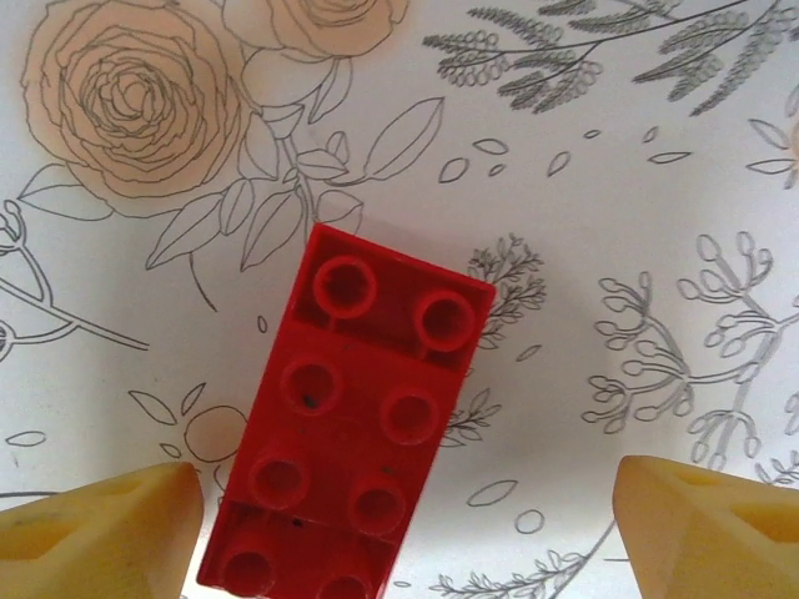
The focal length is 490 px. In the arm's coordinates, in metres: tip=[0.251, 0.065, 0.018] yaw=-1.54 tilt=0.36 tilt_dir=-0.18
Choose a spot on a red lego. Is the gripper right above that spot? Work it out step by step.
Red lego: at (381, 327)
Where the gripper would land: (409, 484)
Offset right in the image ≈ -0.005 m
Offset up in the image ≈ 0.032 m
Image right, in the arm's axes = (cos(yaw), sin(yaw)) = (cos(-1.54), sin(-1.54)) = (0.031, -1.000)
Image up, in the arm's axes = (-sin(yaw), cos(yaw)) = (1.000, 0.031)
Move = offset right × image right + offset up × image up = -0.005 × (0.031, -1.000) + 0.032 × (1.000, 0.031) = (0.032, 0.006) m
Target = tip + move = (0.251, 0.065) + (0.032, 0.006) = (0.283, 0.071) m
Length of the move = √(0.032² + 0.006²) = 0.033 m
Lined up (within 0.02 m)? 0.033 ≥ 0.02, so no
